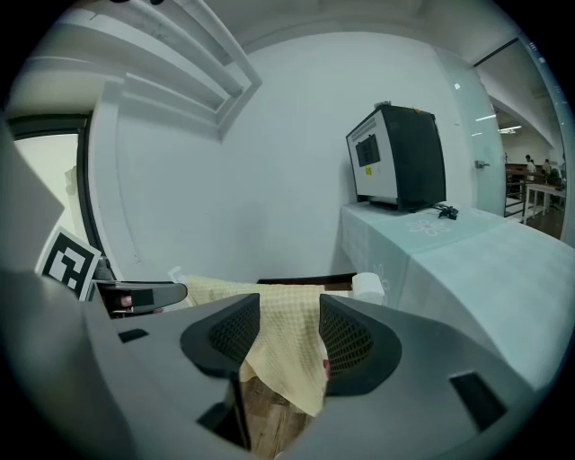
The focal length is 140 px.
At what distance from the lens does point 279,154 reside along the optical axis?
1.03m

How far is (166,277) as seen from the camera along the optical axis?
21.48 inches

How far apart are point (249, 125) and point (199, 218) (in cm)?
91.1

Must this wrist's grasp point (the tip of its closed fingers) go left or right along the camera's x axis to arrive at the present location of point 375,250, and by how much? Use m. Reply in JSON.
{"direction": "right", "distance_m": 0.351}

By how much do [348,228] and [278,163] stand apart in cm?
75.7

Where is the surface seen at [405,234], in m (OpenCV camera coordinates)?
(0.376, 0.013, 0.345)

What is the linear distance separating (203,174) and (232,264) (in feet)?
2.49

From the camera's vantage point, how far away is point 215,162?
1034 millimetres

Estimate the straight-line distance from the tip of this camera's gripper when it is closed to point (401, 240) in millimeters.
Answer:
402

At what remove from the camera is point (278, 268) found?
134.9 cm

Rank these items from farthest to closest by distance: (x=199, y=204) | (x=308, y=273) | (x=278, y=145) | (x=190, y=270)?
(x=308, y=273) > (x=278, y=145) > (x=199, y=204) > (x=190, y=270)

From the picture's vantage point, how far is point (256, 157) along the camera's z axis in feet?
3.55

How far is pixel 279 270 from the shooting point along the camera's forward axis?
1354 mm

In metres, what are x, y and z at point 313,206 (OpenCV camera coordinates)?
(0.222, -0.198, 1.100)

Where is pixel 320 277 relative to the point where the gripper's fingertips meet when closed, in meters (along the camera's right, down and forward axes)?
(0.342, 0.413, 1.168)

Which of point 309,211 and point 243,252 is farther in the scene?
point 243,252

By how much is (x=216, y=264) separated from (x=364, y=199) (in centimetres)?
113.3

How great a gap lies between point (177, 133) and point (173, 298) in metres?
1.08

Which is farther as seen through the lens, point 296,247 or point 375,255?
point 296,247

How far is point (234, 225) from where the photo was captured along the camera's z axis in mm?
1210

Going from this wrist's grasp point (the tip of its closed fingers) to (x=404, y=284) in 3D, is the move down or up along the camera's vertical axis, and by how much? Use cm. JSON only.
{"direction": "down", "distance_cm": 8.5}

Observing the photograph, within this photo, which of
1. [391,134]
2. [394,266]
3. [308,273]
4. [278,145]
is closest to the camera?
[394,266]

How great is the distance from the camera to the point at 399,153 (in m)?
0.42

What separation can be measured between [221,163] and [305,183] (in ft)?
2.63

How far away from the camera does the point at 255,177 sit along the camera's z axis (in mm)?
1134

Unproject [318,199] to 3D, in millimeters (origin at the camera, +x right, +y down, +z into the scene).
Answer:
(262, -254, 1074)

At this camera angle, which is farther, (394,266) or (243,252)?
(243,252)
